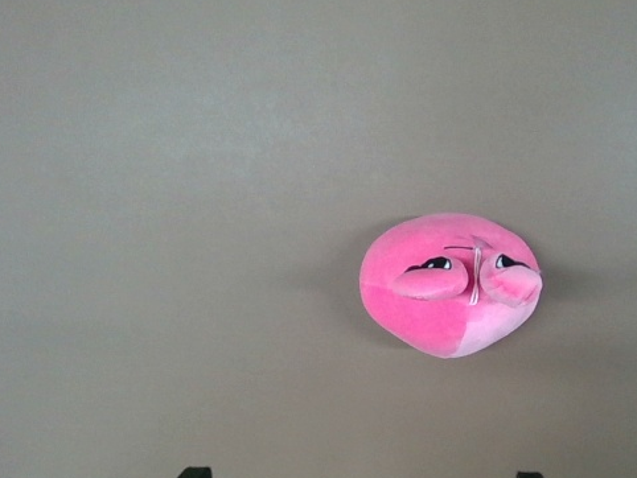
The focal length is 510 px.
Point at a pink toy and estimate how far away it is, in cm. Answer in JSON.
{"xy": [449, 279], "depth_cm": 41.1}
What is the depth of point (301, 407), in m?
0.638
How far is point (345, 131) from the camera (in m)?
0.559
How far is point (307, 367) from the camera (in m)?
0.626
